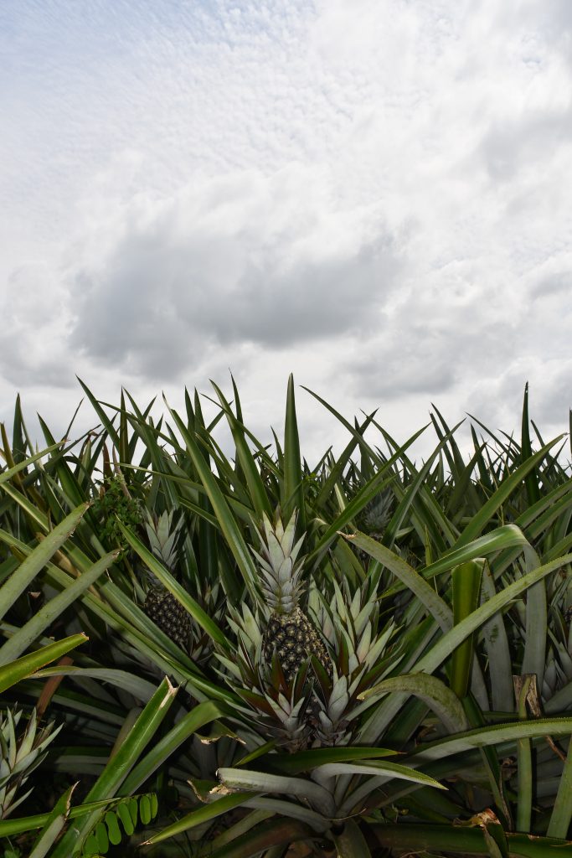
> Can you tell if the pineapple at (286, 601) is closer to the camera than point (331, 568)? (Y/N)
Y.
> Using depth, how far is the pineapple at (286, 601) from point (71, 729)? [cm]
28.7 centimetres.
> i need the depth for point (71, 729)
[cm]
78.0 centimetres.
